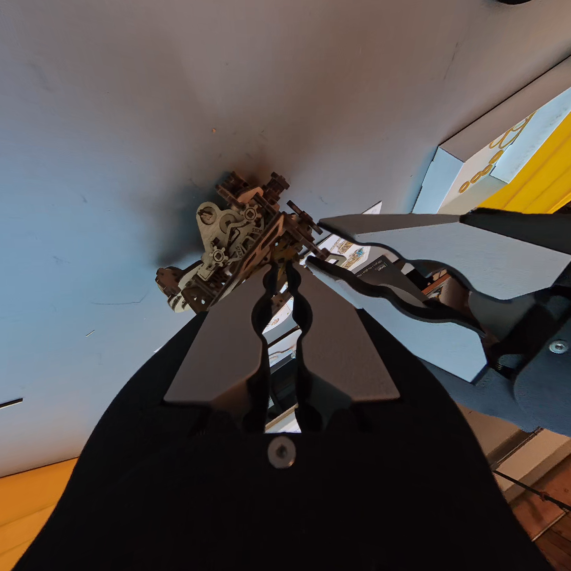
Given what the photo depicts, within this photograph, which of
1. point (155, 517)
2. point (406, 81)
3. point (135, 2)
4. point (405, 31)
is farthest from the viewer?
point (406, 81)

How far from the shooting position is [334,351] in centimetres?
7.8

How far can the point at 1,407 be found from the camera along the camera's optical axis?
0.194 m

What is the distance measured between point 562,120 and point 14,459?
0.763 metres

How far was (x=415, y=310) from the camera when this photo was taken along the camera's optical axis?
0.406ft

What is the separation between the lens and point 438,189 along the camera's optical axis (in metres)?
0.282

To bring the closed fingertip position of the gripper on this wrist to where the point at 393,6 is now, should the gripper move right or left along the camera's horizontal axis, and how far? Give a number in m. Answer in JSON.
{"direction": "right", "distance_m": 0.058}

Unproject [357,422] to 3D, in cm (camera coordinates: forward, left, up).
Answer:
(6.1, -1.8, -3.5)

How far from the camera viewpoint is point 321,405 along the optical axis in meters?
0.071

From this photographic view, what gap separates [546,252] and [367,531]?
0.116 metres

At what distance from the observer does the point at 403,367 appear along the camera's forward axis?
0.073m

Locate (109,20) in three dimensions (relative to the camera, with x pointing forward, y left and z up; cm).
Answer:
(8.0, 5.9, 8.9)

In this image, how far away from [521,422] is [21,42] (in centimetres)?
24.1

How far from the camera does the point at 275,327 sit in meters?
0.420

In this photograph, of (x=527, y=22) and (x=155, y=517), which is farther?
(x=527, y=22)

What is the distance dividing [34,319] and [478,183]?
0.577 metres

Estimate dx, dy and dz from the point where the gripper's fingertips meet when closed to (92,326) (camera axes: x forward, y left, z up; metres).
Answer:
(0.029, 0.145, -0.044)

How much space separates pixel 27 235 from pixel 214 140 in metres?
0.101

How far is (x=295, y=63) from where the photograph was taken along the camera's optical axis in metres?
0.120

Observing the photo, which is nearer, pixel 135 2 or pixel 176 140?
pixel 135 2

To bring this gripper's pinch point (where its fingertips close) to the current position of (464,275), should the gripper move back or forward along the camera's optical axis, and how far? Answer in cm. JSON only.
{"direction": "back", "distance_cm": 4.7}

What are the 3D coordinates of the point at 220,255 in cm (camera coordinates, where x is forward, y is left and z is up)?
(13.3, 3.6, 1.7)

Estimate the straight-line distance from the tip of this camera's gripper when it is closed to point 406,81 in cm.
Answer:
15.4

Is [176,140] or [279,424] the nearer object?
[176,140]

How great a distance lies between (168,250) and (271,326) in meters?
0.238

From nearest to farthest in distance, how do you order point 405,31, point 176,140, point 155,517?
point 155,517
point 176,140
point 405,31

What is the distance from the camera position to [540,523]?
291.1 centimetres
